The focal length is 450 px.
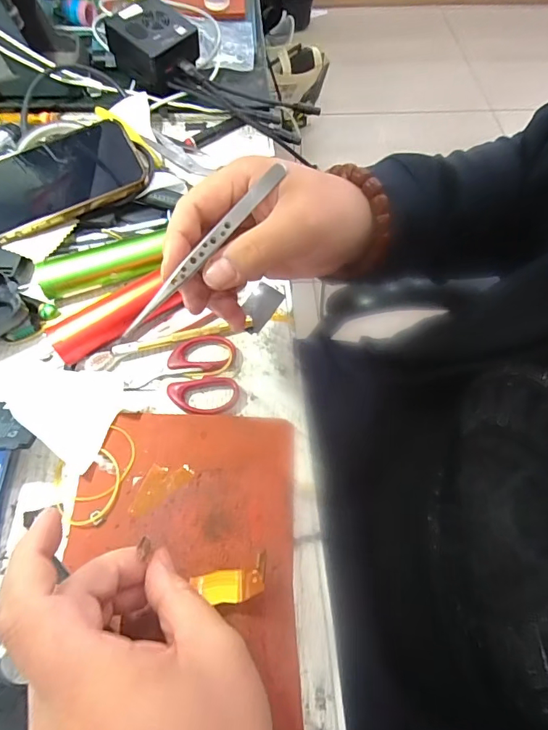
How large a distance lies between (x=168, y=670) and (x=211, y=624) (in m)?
0.034

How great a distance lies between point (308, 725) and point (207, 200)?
1.000 ft

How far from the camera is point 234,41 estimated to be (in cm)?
55.9

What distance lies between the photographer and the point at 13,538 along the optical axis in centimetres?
30.4

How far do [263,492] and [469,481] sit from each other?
12.9cm

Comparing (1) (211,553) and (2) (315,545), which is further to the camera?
(2) (315,545)

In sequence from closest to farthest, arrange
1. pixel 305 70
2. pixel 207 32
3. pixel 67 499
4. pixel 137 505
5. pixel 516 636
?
pixel 516 636 → pixel 137 505 → pixel 67 499 → pixel 207 32 → pixel 305 70

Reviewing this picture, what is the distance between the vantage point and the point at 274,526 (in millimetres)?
285

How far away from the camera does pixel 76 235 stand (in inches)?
16.29

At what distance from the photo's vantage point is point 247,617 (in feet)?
0.861

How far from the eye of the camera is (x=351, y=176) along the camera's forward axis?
0.288m

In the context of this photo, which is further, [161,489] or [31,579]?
[161,489]

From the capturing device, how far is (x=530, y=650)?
0.236m

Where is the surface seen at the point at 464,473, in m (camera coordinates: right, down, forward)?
(0.121, 0.068, 0.294)

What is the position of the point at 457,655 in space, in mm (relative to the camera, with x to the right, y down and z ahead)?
(115, 182, 298)

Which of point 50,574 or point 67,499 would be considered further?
point 67,499

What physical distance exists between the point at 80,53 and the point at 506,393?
1.996ft

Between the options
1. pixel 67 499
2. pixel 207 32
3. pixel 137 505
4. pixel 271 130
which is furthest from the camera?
pixel 207 32

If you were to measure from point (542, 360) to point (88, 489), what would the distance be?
29.5cm

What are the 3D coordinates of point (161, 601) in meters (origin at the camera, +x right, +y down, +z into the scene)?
(-0.053, 0.110, 0.219)

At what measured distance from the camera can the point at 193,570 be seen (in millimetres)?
272

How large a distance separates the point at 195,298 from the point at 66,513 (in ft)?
0.568

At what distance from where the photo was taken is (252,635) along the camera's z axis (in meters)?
0.259
